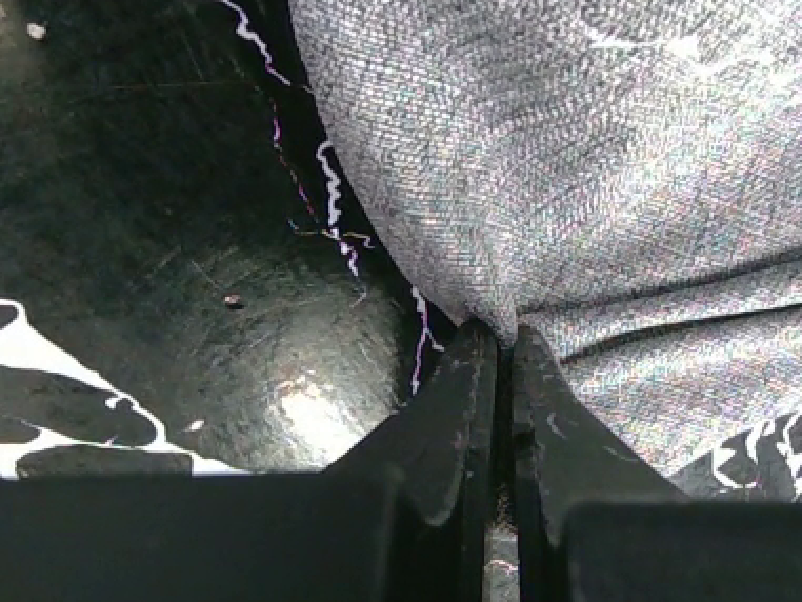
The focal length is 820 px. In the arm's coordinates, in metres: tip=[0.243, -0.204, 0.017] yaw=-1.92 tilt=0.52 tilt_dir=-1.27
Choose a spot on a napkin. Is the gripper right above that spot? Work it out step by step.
Napkin: at (729, 41)
Where the gripper would land: (506, 337)
Offset right in the picture ~ 0.036 m
Offset up in the picture ~ 0.053 m
Picture right, in the arm's axes = (cos(yaw), sin(yaw)) = (cos(-1.92), sin(-1.92)) = (-0.342, -0.940)
Picture up, in the arm's axes = (-sin(yaw), cos(yaw)) = (0.940, -0.342)
Move = offset right * picture right + offset up * picture up = 0.036 * (-0.342, -0.940) + 0.053 * (0.940, -0.342) = (0.038, -0.052) m
New position = tip + move = (0.243, -0.204) + (0.038, -0.052) = (0.281, -0.256) m
Length of the move = sqrt(0.038**2 + (-0.052)**2) = 0.064 m
Lined up (within 0.02 m)? 0.064 >= 0.02, so no
